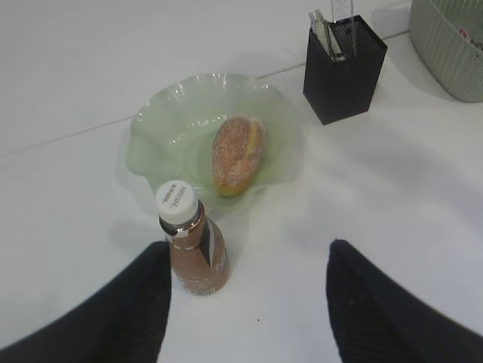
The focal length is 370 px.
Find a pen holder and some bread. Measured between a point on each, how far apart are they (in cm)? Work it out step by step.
Pen holder: at (343, 72), depth ≈ 45.5 cm
Bread: at (237, 153), depth ≈ 43.1 cm
Difference across the image ≈ 16.3 cm
Depth difference = 45.5 − 43.1 = 2.4 cm
Distance = √(difference across the image² + depth difference²) = √(16.3² + 2.4²) = 16.5 cm
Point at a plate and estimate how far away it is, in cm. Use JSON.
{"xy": [163, 128], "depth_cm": 49.9}
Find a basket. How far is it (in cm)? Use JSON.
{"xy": [445, 45], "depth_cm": 50.4}
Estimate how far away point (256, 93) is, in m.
0.510
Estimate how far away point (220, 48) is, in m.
0.628
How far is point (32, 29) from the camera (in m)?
0.696
